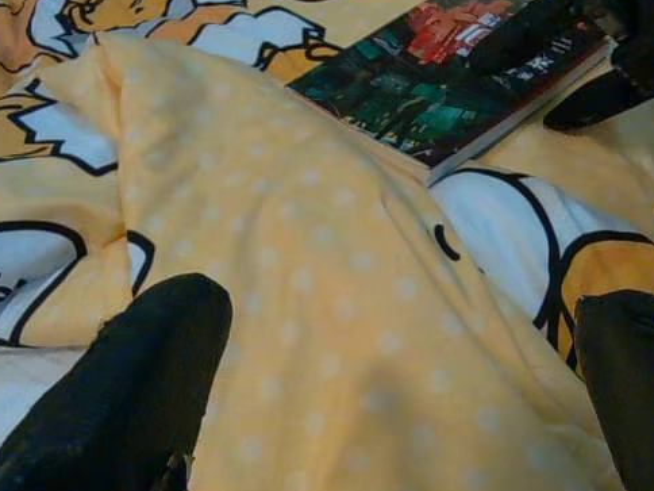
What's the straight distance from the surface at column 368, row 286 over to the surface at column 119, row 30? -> 40.9cm.
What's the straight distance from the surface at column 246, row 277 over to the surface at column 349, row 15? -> 28.3cm.
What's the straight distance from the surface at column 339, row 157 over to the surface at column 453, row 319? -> 11.1cm.
